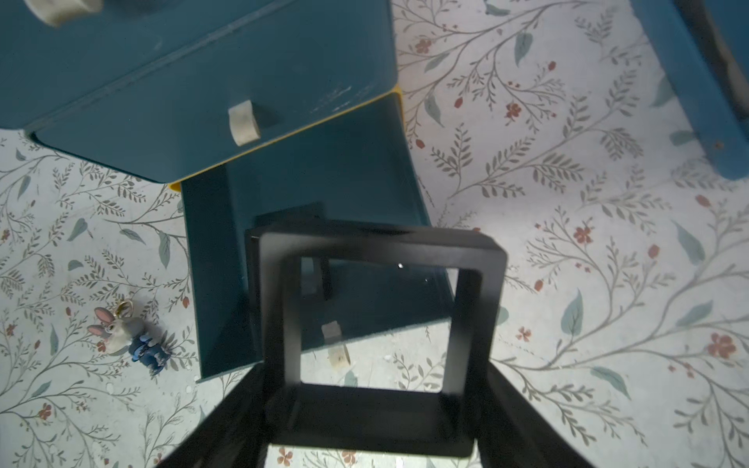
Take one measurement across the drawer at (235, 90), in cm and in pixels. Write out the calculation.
Actual size ≈ 18.2 cm
Edge pixels: (80, 156), (391, 25)
Size in pixels = √((391 - 80)² + (156 - 25)²) = 337 px
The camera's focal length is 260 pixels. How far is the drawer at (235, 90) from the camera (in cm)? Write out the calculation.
Depth = focal length · actual size / size in pixels = 260 · 18.2 / 337 = 14.0 cm
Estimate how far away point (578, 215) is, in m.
0.21
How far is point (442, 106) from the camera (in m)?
0.25
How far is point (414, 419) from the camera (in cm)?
9.5
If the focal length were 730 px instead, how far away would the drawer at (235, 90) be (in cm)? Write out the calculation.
Depth = focal length · actual size / size in pixels = 730 · 18.2 / 337 = 39.4 cm
